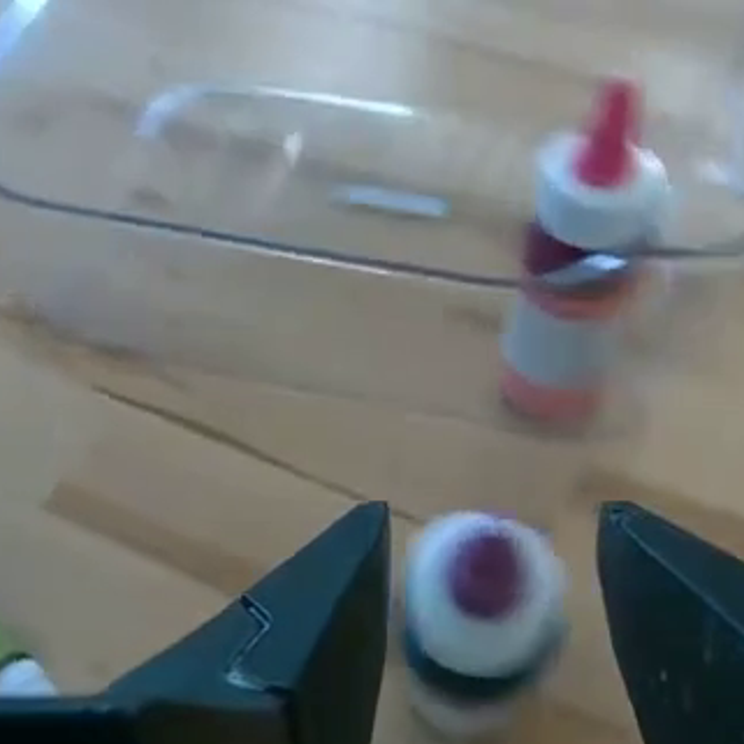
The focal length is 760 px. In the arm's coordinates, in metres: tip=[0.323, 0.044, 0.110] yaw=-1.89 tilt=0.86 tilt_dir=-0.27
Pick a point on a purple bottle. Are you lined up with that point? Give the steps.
Purple bottle: pixel (485, 608)
Spot straight below the gripper: (510, 586)
Error right in the image ~ -0.004 m
Error up in the image ~ -0.003 m
Image right, in the arm's axes = (cos(yaw), sin(yaw)) = (cos(-1.89), sin(-1.89)) = (-0.314, -0.949)
Image up, in the arm's axes = (-sin(yaw), cos(yaw)) = (0.949, -0.314)
Move = error right * image right + error up * image up = -0.004 * (-0.314, -0.949) + (-0.003) * (0.949, -0.314) = (-0.002, 0.005) m
Target = tip + move = (0.323, 0.044) + (-0.002, 0.005) = (0.321, 0.049) m
Distance to move = sqrt((-0.002)**2 + 0.005**2) = 0.005 m
Lined up (within 0.02 m)? 0.005 < 0.02, so yes
